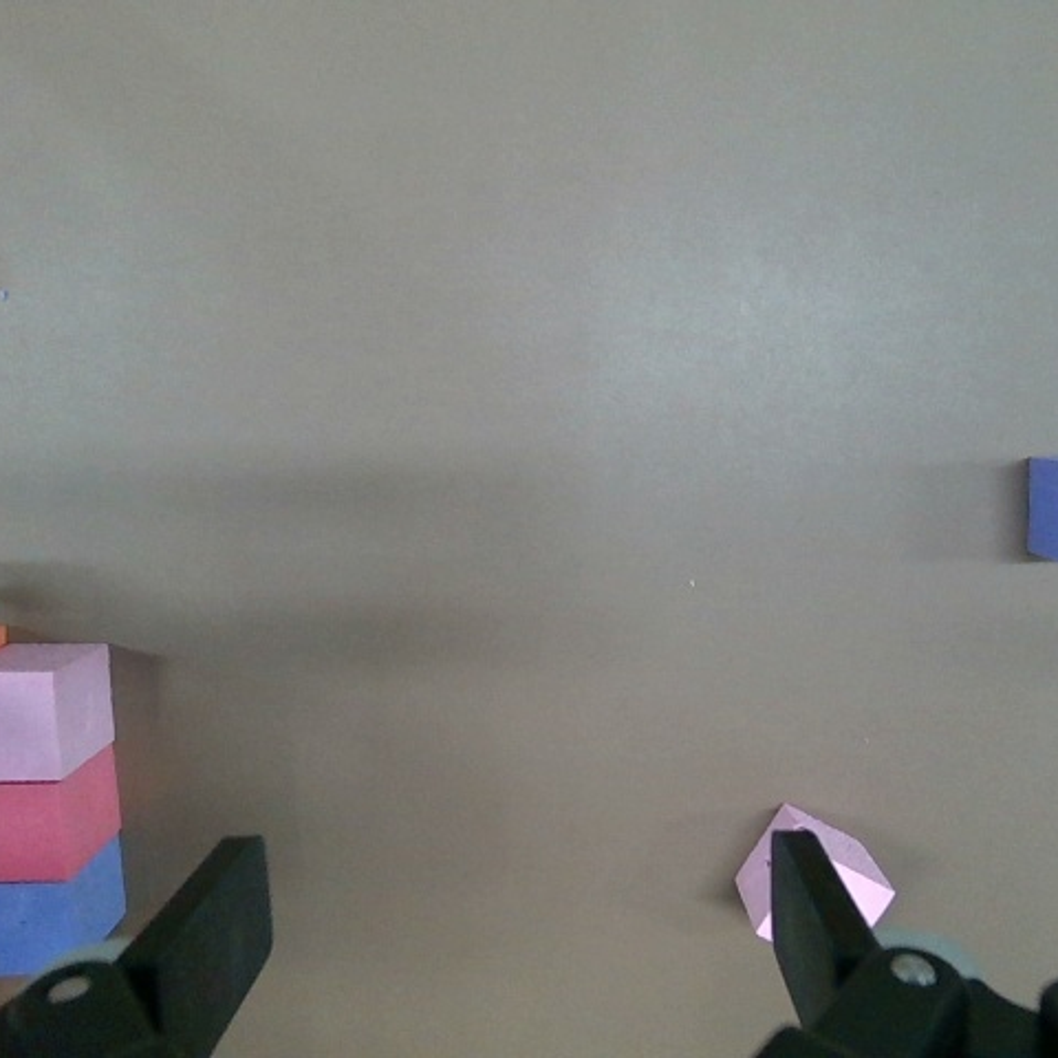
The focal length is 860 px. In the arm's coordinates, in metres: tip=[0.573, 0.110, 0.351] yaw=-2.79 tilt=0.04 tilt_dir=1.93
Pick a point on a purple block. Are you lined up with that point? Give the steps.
Purple block: at (27, 706)
Where the gripper would land: (553, 542)
Gap right in the picture ≈ -0.289 m
Gap up in the picture ≈ -0.076 m
Picture right, in the arm's axes = (cos(yaw), sin(yaw)) = (cos(-2.79), sin(-2.79)) = (-0.939, -0.344)
Picture up, in the arm's axes = (-sin(yaw), cos(yaw)) = (0.344, -0.939)
Move = gap right · picture right + gap up · picture up = -0.289 · (-0.939, -0.344) + (-0.076) · (0.344, -0.939) = (0.245, 0.171) m
New position = tip + move = (0.573, 0.110) + (0.245, 0.171) = (0.818, 0.281) m
Length of the move = √(0.245² + 0.171²) = 0.299 m
Lined up (within 0.02 m)? 0.299 ≥ 0.02, so no
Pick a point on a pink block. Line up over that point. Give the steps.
Pink block: at (23, 832)
Where the gripper would land: (553, 542)
Gap right in the picture ≈ -0.300 m
Gap up in the picture ≈ -0.150 m
Picture right, in the arm's axes = (cos(yaw), sin(yaw)) = (cos(-2.79), sin(-2.79)) = (-0.939, -0.344)
Picture up, in the arm's axes = (-sin(yaw), cos(yaw)) = (0.344, -0.939)
Move = gap right · picture right + gap up · picture up = -0.300 · (-0.939, -0.344) + (-0.150) · (0.344, -0.939) = (0.230, 0.244) m
New position = tip + move = (0.573, 0.110) + (0.230, 0.244) = (0.803, 0.354) m
Length of the move = √(0.230² + 0.244²) = 0.335 m
Lined up before moving (within 0.02 m)? 0.335 ≥ 0.02, so no
